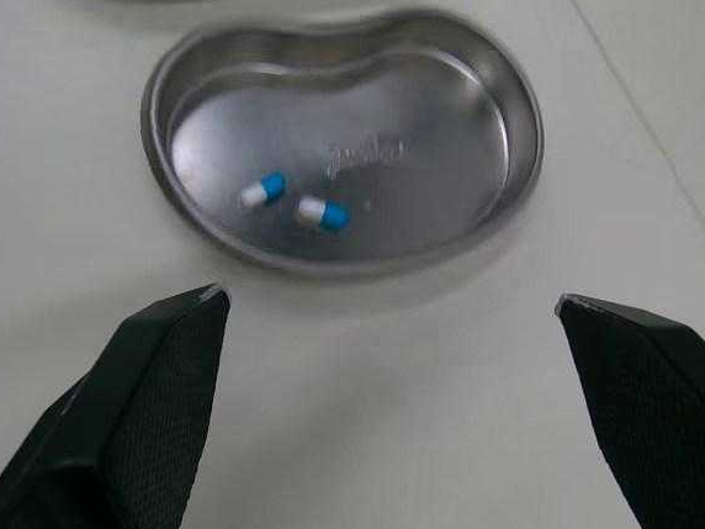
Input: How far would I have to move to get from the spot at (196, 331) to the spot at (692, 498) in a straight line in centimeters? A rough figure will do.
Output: Best guess: 8 centimeters.
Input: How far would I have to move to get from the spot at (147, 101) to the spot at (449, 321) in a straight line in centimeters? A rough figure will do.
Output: About 14 centimeters, straight-line.
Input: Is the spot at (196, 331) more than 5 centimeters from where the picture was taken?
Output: yes
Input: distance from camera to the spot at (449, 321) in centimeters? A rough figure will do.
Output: Its depth is about 20 centimeters.
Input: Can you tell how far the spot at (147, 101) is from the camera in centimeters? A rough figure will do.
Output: Approximately 17 centimeters.
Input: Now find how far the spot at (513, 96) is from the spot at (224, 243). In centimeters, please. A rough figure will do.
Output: Roughly 16 centimeters in a straight line.
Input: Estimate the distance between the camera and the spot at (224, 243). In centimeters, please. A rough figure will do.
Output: Close to 17 centimeters.
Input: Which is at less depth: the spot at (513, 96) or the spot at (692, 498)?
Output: Closer: the spot at (692, 498)
